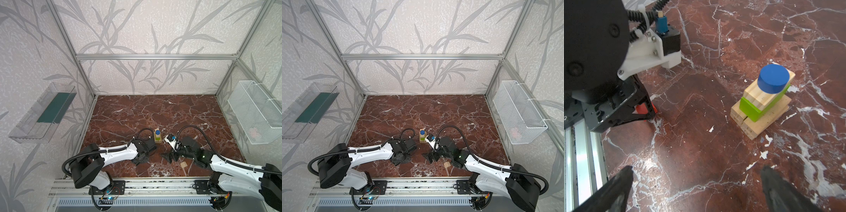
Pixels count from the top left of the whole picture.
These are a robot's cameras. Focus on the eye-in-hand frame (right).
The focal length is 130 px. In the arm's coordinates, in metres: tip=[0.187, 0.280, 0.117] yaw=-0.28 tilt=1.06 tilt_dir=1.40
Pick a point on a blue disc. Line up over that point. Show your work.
Blue disc: at (773, 80)
Spot straight below the gripper: (708, 180)
Error right in the picture ≈ 0.086 m
Error up in the picture ≈ 0.084 m
Picture right, in the arm's axes = (cos(yaw), sin(yaw)) = (cos(-0.28), sin(-0.28)) = (0.961, -0.276)
Picture up, in the arm's axes = (-sin(yaw), cos(yaw)) = (0.276, 0.961)
Move = error right × picture right + error up × picture up = 0.086 × (0.961, -0.276) + 0.084 × (0.276, 0.961) = (0.106, 0.057) m
New position = tip + move = (0.187, 0.280) + (0.106, 0.057) = (0.293, 0.337) m
Length of the move = √(0.106² + 0.057²) = 0.120 m
Lined up before the move (within 0.02 m)? 0.120 ≥ 0.02, so no
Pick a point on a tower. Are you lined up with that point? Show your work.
Tower: at (761, 122)
Spot straight below the gripper: (708, 180)
Error right in the picture ≈ 0.082 m
Error up in the picture ≈ 0.064 m
Picture right, in the arm's axes = (cos(yaw), sin(yaw)) = (cos(-0.28), sin(-0.28)) = (0.961, -0.276)
Picture up, in the arm's axes = (-sin(yaw), cos(yaw)) = (0.276, 0.961)
Move = error right × picture right + error up × picture up = 0.082 × (0.961, -0.276) + 0.064 × (0.276, 0.961) = (0.096, 0.039) m
New position = tip + move = (0.187, 0.280) + (0.096, 0.039) = (0.283, 0.319) m
Length of the move = √(0.096² + 0.039²) = 0.104 m
Lined up (within 0.02 m)? 0.104 ≥ 0.02, so no
